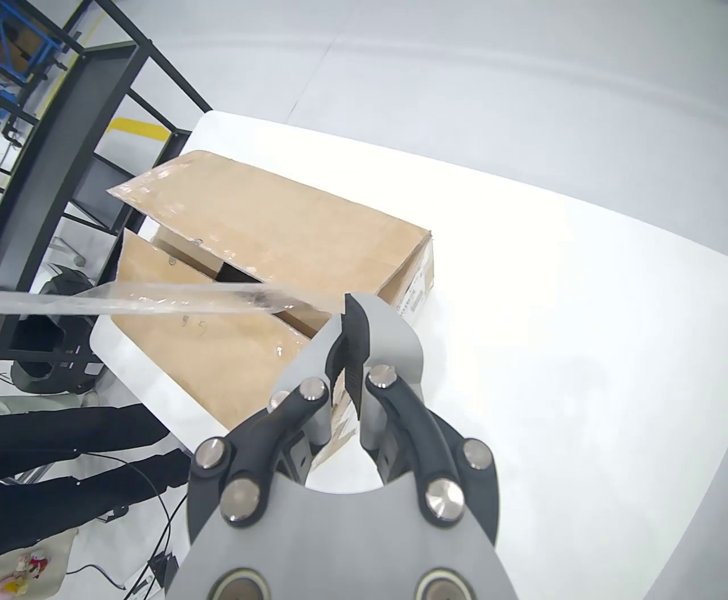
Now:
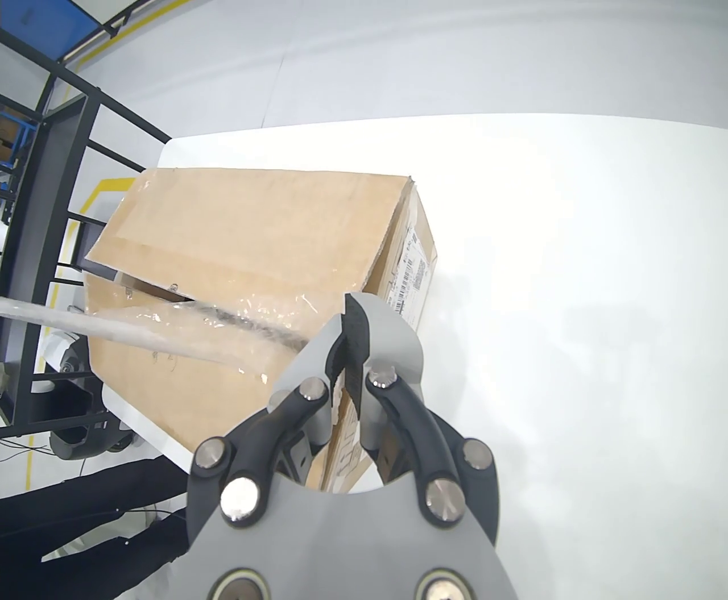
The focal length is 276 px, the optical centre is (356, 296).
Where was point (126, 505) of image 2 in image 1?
[83, 448]
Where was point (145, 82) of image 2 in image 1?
[184, 34]
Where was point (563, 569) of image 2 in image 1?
hidden
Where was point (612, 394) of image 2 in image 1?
[550, 428]
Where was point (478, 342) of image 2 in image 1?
[452, 363]
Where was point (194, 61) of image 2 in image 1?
[239, 27]
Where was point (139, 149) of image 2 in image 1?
[163, 99]
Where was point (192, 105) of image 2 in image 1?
[227, 70]
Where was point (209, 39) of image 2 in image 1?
[258, 9]
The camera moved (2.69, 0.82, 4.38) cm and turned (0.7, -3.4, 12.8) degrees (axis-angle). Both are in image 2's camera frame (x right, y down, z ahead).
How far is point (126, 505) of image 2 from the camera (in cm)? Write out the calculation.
In image 1: (83, 448)
Lens distortion: too large to triangulate
Depth ≈ 66.2 cm
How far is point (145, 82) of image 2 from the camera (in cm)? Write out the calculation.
In image 1: (184, 34)
Lens distortion: too large to triangulate
Depth ≈ 179.7 cm
